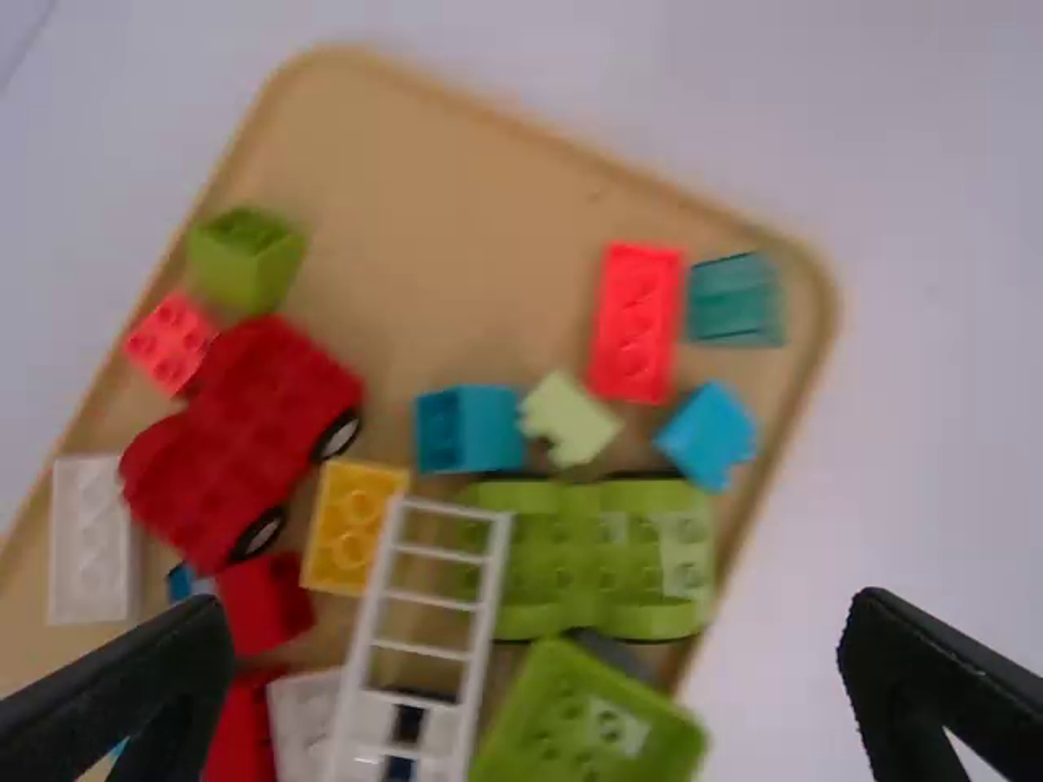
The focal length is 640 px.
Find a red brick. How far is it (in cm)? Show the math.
Location: (638, 323)
Opposite edges: (624, 401), (649, 243)
Span in the image = √((649 - 624)² + (401 - 243)²) = 160 px
Real span ≈ 6.5 cm
Depth = focal length · real span / span in the image = 640 · 6.5 / 160 = 26.0 cm
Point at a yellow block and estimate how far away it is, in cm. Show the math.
Location: (336, 554)
Opposite edges: (341, 595), (367, 462)
Span in the image = √((367 - 341)² + (595 - 462)²) = 136 px
Real span ≈ 4.9 cm
Depth = focal length · real span / span in the image = 640 · 4.9 / 136 = 23.1 cm
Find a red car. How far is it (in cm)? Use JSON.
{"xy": [245, 442], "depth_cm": 24.1}
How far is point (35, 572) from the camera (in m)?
0.264
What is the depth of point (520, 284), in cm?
27.0
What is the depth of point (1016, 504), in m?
0.254
